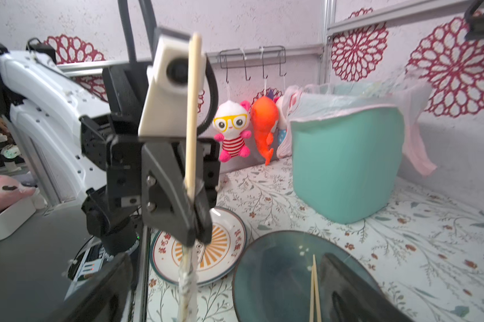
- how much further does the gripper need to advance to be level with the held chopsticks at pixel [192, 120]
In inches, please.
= 2.2
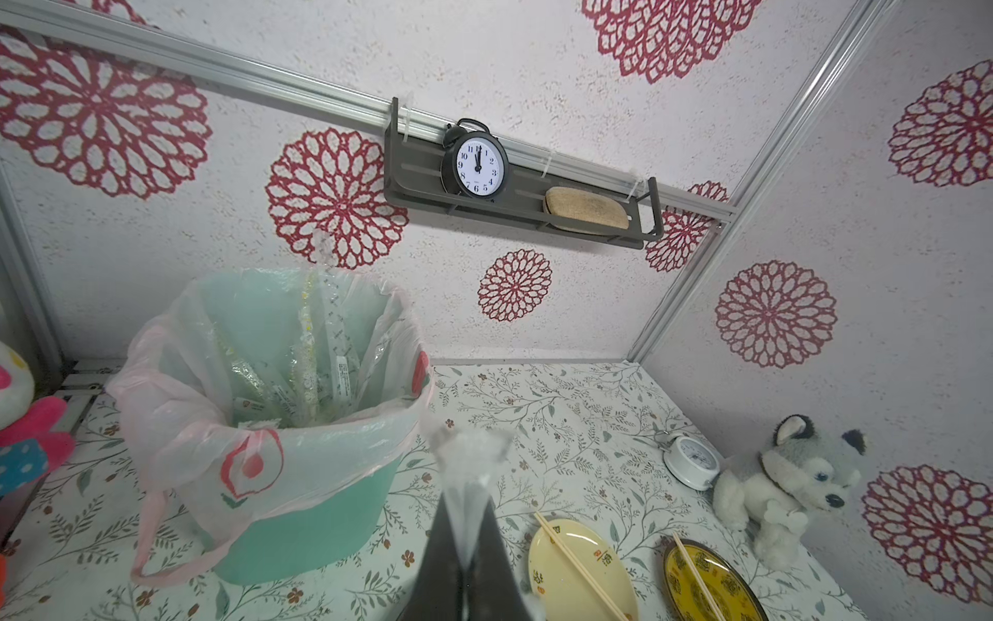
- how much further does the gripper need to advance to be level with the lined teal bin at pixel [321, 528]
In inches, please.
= 5.8
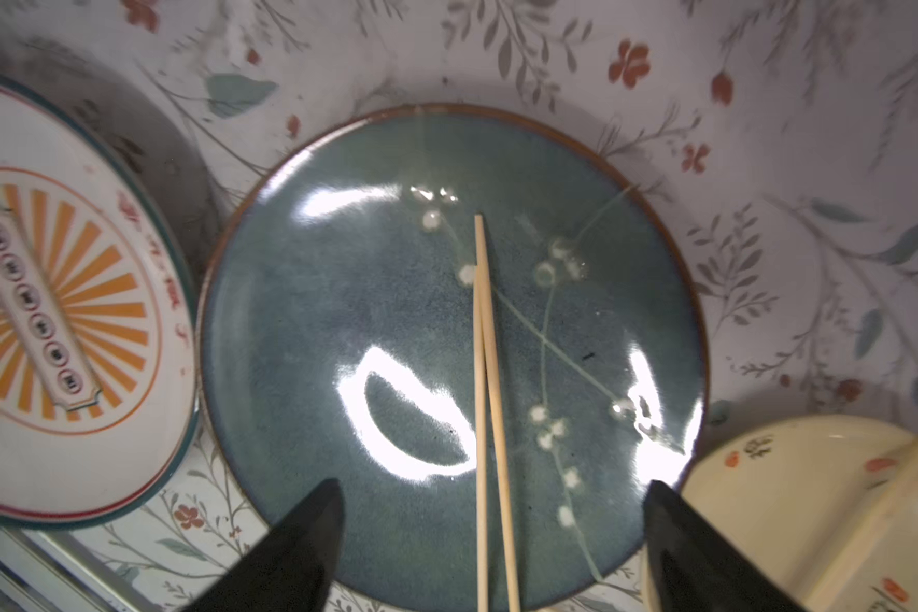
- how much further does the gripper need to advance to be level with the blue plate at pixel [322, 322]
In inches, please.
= 2.9
